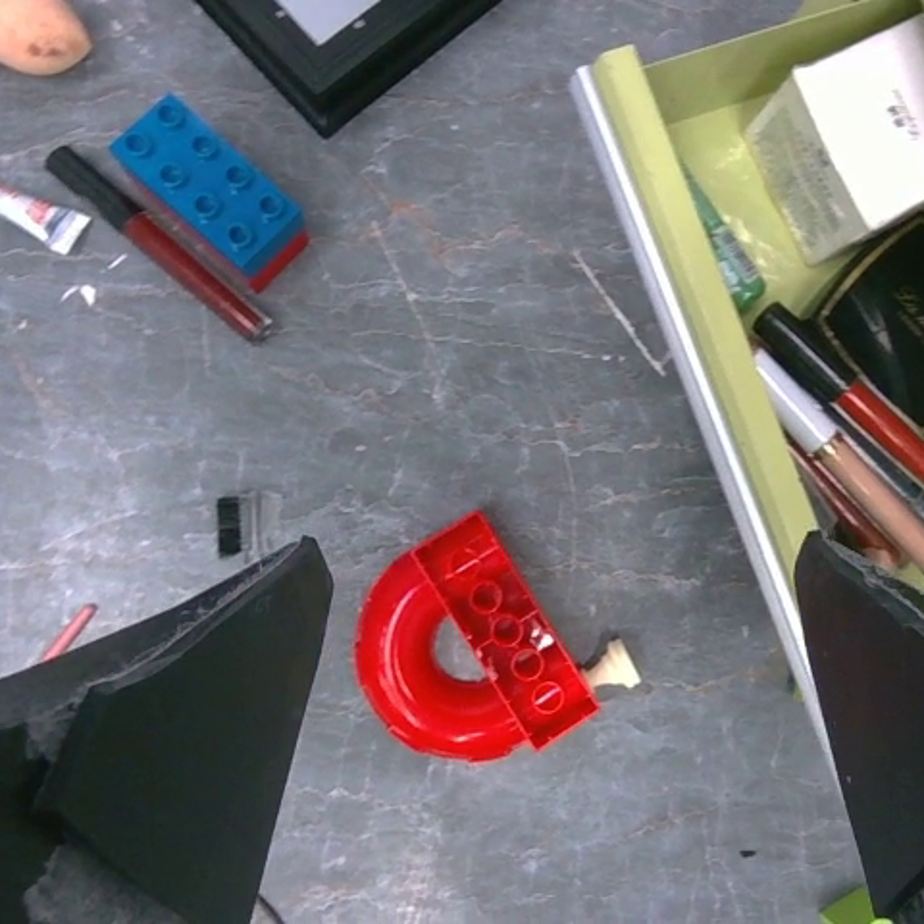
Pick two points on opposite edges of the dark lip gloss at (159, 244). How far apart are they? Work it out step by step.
True size ≈ 10.5 cm
Endpoints: (53, 153), (266, 336)
Apparent size = √((266 − 53)² + (336 − 153)²) = 281 px
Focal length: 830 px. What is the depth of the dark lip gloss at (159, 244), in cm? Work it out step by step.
Depth = focal length × true size / apparent size = 830 × 10.5 / 281 = 31.0 cm
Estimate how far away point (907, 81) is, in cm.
27.1
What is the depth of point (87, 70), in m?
0.336
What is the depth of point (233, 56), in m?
0.349
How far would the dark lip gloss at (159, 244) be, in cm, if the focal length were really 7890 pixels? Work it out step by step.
Depth = focal length × true size / apparent size = 7890 × 10.5 / 281 = 294.8 cm
